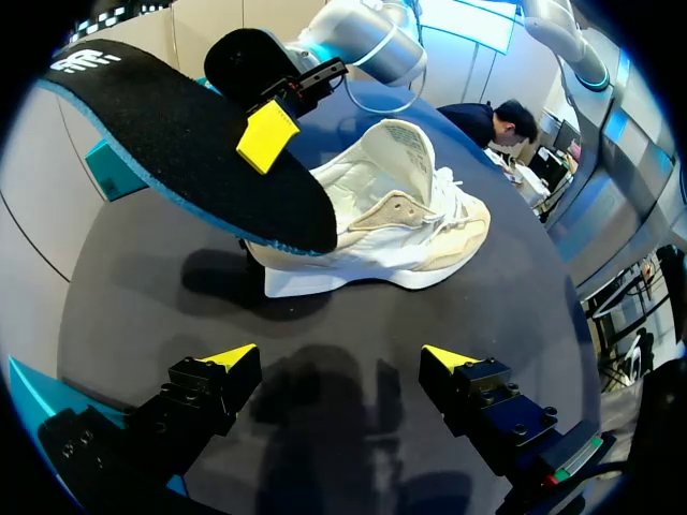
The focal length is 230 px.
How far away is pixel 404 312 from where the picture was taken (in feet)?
0.738

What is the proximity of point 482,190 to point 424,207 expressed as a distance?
11.88 inches

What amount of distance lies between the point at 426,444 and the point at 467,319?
14.3 centimetres

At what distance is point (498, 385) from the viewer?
0.061 metres

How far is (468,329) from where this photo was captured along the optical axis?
21.6 cm

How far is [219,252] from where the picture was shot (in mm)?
249

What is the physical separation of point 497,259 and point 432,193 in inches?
7.81

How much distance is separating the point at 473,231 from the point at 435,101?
2.284m

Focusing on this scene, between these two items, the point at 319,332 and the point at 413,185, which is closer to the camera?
the point at 413,185

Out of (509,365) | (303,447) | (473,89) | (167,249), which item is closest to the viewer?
(303,447)

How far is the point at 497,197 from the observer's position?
13.97 inches

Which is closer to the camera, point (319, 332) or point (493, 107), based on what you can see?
point (319, 332)

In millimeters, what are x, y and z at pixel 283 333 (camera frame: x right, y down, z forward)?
(-55, 67, 206)

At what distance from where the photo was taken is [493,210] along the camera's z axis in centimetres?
33.0

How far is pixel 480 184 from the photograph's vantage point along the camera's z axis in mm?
371

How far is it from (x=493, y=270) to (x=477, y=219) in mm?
93

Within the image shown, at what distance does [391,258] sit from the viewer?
0.649 ft

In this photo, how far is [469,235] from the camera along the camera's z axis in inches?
8.40

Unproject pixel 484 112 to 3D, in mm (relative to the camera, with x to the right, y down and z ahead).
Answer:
(670, -705, 724)

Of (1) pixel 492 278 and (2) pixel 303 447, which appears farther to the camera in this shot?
(1) pixel 492 278

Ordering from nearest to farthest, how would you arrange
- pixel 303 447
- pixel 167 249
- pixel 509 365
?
pixel 303 447 < pixel 509 365 < pixel 167 249

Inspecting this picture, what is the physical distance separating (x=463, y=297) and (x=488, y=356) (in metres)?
0.078

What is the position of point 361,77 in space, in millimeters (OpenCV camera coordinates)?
(183, -1682, 1550)
